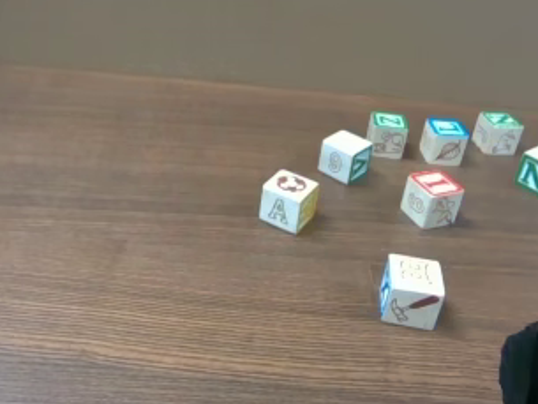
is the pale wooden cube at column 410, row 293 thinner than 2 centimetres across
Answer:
No
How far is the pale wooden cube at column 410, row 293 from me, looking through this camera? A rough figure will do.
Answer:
13 inches
